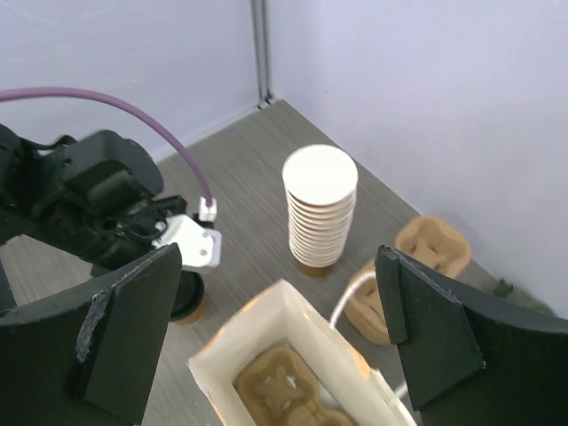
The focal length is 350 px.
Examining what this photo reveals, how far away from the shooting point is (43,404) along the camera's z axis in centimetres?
7.0

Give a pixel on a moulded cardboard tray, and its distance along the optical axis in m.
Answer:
(284, 386), 0.527 m

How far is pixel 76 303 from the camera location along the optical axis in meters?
0.082

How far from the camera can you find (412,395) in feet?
0.374

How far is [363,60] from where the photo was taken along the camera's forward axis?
0.602m

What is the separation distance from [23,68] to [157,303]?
2.105 feet

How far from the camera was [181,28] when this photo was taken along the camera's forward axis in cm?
67.7

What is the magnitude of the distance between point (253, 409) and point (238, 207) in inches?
14.66

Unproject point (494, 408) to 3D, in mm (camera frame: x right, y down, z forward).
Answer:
(44, 41, 72)

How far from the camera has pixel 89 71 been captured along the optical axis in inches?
24.71

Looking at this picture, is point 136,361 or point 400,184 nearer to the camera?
point 136,361

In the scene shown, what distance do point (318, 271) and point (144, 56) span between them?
0.526m

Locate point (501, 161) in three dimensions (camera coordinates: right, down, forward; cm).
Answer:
(31.0, -7.2, 49.2)

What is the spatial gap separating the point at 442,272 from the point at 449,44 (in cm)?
32.6

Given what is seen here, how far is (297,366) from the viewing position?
1.693ft

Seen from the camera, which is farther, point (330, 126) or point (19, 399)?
point (330, 126)

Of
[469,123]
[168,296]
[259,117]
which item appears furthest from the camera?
[259,117]

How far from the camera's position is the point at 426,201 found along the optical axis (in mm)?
663
